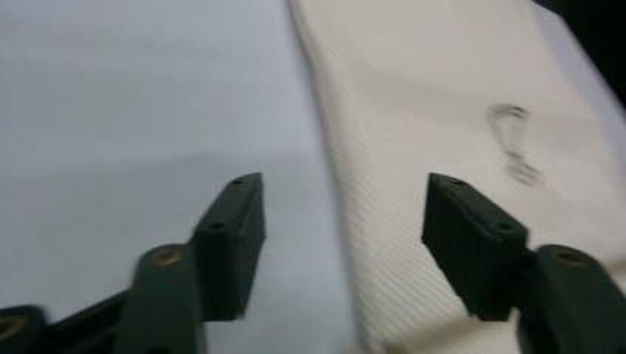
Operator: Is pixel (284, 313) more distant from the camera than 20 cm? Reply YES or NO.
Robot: NO
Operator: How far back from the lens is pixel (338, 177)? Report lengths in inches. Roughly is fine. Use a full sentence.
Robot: Measured from the camera, pixel (338, 177) is 7 in away.
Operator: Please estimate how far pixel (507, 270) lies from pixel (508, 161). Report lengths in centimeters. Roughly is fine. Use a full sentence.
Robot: Between pixel (507, 270) and pixel (508, 161), the distance is 24 cm.
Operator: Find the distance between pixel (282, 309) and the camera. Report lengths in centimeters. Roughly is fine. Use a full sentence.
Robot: Measured from the camera, pixel (282, 309) is 13 cm away.
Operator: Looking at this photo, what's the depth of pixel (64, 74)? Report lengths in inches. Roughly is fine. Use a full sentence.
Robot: Along the camera's viewing axis, pixel (64, 74) is 5 in out.
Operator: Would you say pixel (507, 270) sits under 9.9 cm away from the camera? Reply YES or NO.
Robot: YES
